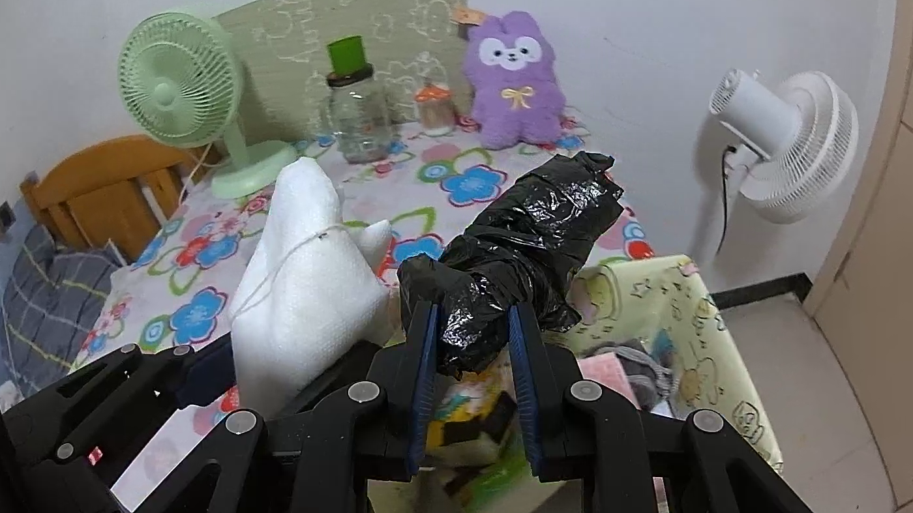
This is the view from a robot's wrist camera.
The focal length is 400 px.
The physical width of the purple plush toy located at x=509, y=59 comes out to twelve centimetres.
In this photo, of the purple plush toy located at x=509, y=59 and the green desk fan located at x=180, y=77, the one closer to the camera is the green desk fan.
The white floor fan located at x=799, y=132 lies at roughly forty-nine centimetres from the camera.
